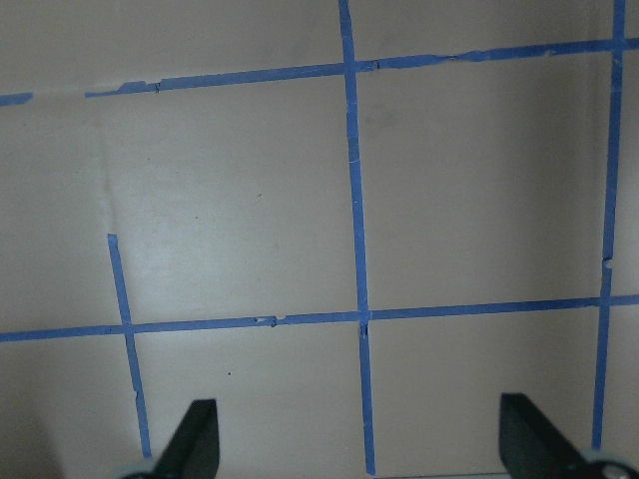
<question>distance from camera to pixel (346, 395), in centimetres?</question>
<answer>48.9 cm</answer>
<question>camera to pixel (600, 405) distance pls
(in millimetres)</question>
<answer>480 mm</answer>
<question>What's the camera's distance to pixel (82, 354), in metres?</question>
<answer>0.491 m</answer>
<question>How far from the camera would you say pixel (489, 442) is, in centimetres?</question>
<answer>49.5 cm</answer>
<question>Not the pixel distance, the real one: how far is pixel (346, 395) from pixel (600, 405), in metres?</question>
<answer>0.265 m</answer>
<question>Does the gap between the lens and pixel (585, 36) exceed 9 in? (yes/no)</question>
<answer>Yes</answer>
